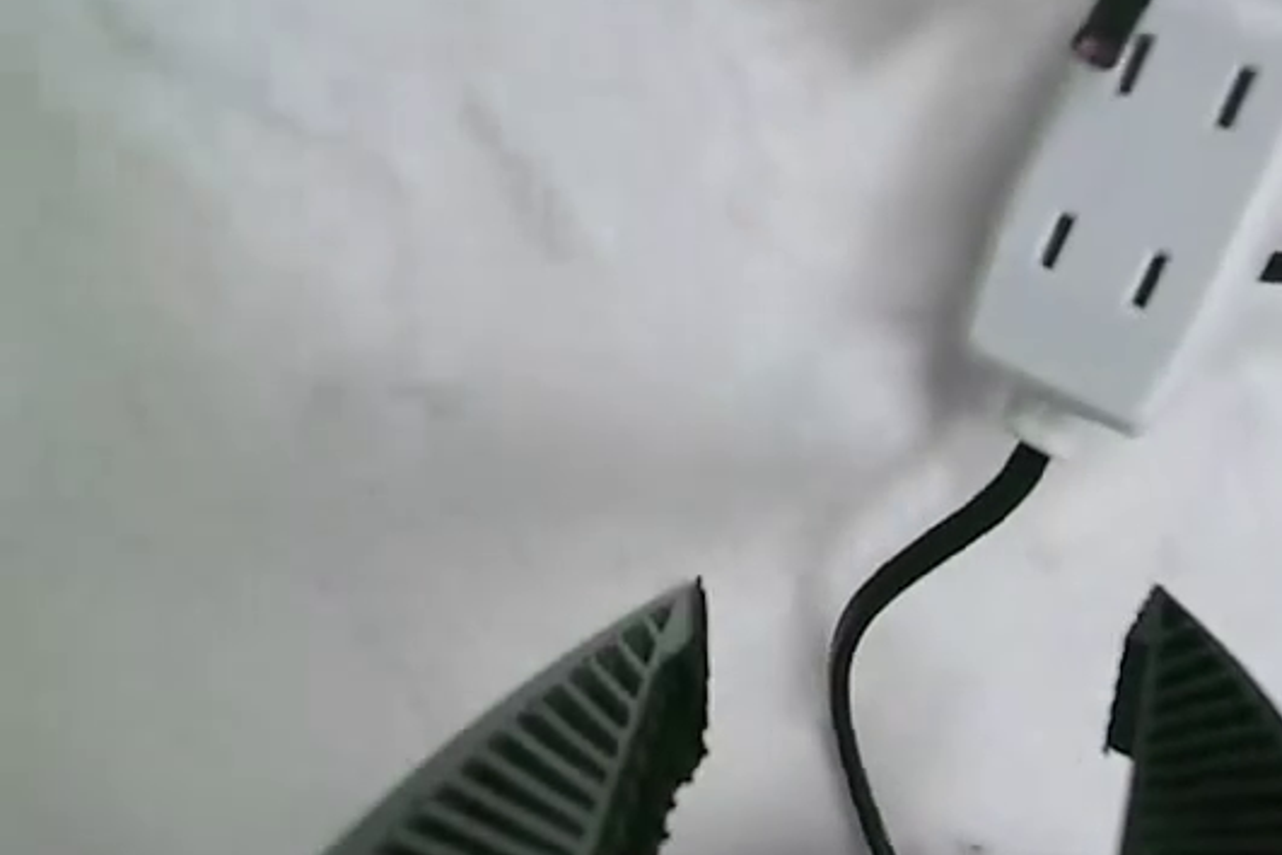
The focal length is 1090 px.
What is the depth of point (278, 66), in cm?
15.3
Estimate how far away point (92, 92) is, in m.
0.16
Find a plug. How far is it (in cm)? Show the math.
Location: (1128, 245)
Edges: (1063, 409), (1225, 19)
Apparent size = sqrt((1225 - 1063)^2 + (409 - 19)^2) = 422 px
True size ≈ 5.0 cm
Depth = focal length * true size / apparent size = 1090 * 5.0 / 422 = 12.9 cm
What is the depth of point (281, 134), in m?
0.16
